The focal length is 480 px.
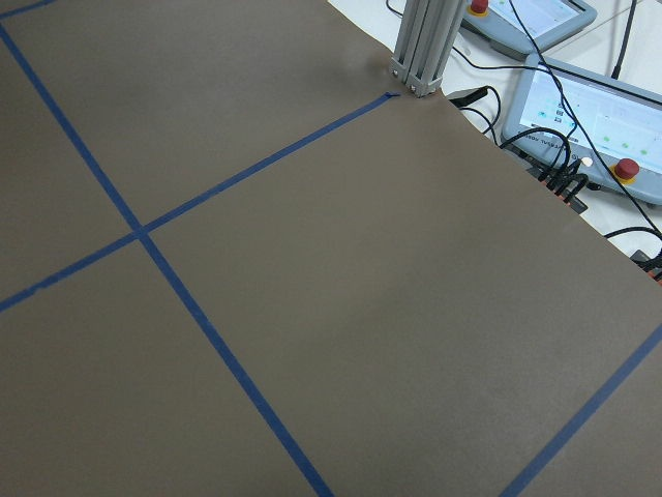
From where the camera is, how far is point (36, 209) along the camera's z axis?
0.482m

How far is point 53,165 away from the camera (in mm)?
511

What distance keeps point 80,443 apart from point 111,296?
12.8cm

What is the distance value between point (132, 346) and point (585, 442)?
40.5 centimetres

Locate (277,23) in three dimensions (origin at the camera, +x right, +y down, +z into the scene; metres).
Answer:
(-0.075, -0.309, 0.662)

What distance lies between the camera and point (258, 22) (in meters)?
0.658

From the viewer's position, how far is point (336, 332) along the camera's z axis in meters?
0.446

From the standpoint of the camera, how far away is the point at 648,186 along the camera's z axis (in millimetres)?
666

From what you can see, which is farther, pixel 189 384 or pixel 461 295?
pixel 461 295

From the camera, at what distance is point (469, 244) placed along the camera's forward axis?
50.7cm

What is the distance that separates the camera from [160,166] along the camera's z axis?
20.57 inches

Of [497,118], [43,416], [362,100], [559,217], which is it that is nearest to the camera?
[43,416]

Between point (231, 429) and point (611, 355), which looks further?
point (611, 355)

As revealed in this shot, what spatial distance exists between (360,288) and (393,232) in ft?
0.251

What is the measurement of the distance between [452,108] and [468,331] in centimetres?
29.8

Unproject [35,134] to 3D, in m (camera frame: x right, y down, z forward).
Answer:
(-0.329, -0.125, 0.530)

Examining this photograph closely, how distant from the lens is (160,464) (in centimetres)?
37.7

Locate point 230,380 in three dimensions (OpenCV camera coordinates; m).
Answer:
(-0.089, 0.116, 0.415)

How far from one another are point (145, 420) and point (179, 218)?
0.198 m

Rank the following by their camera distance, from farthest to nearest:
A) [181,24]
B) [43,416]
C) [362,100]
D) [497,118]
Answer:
[497,118] > [181,24] > [362,100] > [43,416]

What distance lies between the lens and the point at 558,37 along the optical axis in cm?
82.9

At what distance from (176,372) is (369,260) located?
8.29 inches

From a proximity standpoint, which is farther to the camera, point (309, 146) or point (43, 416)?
point (309, 146)
